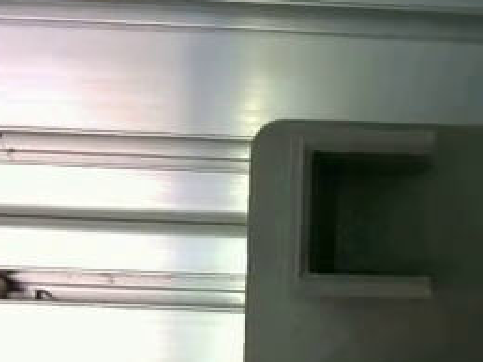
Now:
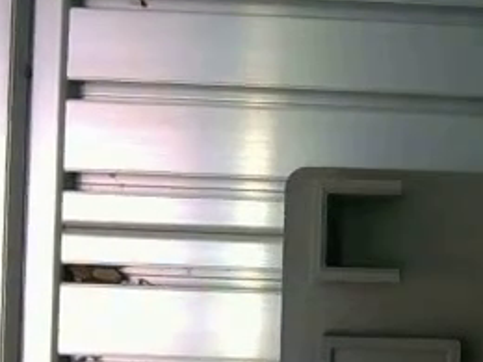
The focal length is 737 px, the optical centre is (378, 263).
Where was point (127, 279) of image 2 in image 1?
[17, 290]
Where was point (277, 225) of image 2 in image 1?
[239, 209]
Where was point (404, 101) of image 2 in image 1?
[432, 23]
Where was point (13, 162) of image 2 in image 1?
out of view
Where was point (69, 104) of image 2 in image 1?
out of view
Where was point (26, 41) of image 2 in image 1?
out of view
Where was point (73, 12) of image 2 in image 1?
out of view
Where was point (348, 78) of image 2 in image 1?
out of view
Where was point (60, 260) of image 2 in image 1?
out of view
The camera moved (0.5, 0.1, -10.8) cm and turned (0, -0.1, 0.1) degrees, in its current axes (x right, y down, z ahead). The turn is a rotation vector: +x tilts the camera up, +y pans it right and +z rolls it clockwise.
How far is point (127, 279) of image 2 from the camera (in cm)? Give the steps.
Match in image 1: (17, 290)
Lens distortion: small
Without the rotation = (17, 290) rotated by (0, 0.1, -0.1) degrees = (19, 291)
Shift in x = 19 - 127 = -108 px
Pixels from centre = 19 - 378 = -359 px
Depth = (focal length * move right - pixels from centre * move ahead) / shift = (737 * 0.5 - (-359) * (-10.8)) / (-108) = (368.5 - 3877.2) / (-108) = -3508.7 / (-108) = 32.5 cm
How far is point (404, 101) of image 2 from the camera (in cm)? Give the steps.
Match in image 1: (432, 23)
Lens distortion: small
Without the rotation = (432, 23) rotated by (0, 0.1, -0.1) degrees = (433, 23)
Shift in y = 23 - 101 = -78 px
Pixels from centre = 23 - 263 = -240 px
Depth = (focal length * move down - pixels from centre * move ahead) / shift = (737 * 0.1 - (-240) * (-10.8)) / (-78) = (73.7 - 2592) / (-78) = -2518.3 / (-78) = 32.3 cm
